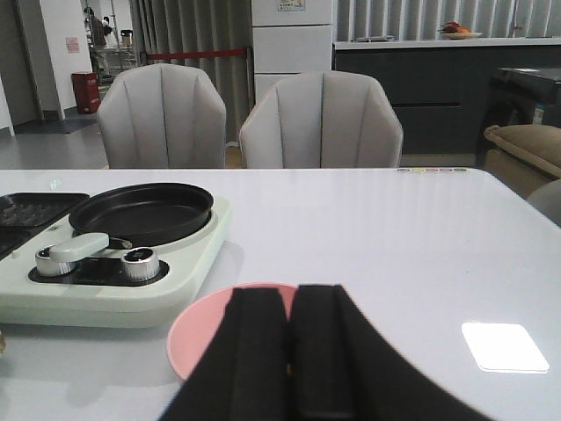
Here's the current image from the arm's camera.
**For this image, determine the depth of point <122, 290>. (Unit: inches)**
I'd say 15.2 inches.

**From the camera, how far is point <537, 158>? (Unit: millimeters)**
About 1320 millimeters.

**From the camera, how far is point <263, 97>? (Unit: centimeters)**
It's about 132.3 centimeters away.

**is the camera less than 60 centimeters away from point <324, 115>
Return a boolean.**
false

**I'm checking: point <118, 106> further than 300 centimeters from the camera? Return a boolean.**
false

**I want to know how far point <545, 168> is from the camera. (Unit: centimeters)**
The camera is 127.0 centimeters from point <545, 168>.

